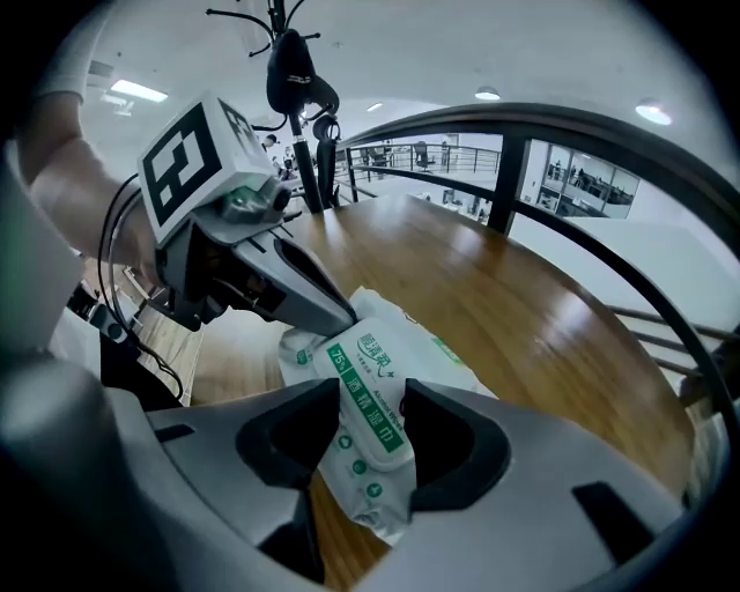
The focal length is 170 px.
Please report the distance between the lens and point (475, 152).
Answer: 3781 mm.
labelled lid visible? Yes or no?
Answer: Yes.
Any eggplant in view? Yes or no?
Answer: No.
